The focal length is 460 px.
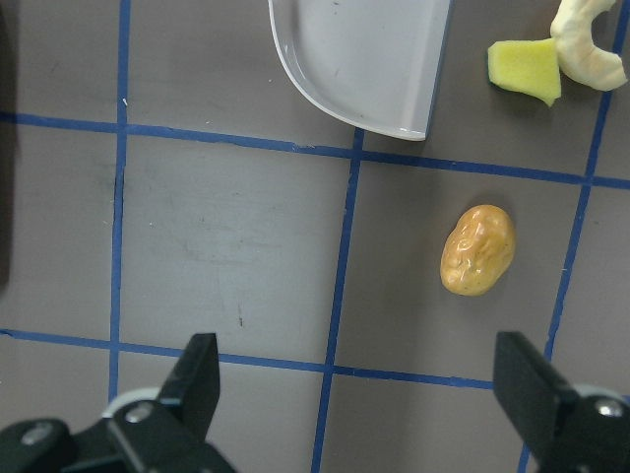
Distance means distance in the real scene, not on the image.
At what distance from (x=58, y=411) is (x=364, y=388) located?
0.35 m

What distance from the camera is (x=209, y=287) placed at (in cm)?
49.7

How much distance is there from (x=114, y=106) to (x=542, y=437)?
1.547 ft

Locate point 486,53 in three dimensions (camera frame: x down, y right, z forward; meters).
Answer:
(-0.176, 0.159, 0.448)

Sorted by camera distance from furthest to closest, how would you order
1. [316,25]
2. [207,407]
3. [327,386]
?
[327,386] > [316,25] > [207,407]

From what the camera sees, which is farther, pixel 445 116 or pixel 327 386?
pixel 327 386

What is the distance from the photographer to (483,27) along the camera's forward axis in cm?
44.4

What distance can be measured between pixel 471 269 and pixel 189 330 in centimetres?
30.4

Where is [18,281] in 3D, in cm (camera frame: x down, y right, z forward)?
(5.1, -33.0, 49.7)

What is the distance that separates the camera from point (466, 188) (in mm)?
474

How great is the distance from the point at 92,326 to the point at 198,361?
44.8cm

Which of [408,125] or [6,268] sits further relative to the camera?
[6,268]

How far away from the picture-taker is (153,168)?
1.550ft

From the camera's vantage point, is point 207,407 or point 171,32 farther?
point 171,32

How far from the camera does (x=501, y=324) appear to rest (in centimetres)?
50.2

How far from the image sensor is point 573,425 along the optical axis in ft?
0.31

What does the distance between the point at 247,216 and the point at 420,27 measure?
253mm

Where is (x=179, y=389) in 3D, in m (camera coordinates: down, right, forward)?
(0.036, -0.034, 0.108)

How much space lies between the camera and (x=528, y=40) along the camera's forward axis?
42.0cm

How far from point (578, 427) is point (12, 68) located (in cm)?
54.9

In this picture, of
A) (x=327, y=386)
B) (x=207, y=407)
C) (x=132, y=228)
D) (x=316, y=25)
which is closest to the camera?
(x=207, y=407)

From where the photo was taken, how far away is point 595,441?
9.0cm

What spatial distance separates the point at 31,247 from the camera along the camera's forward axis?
0.49m
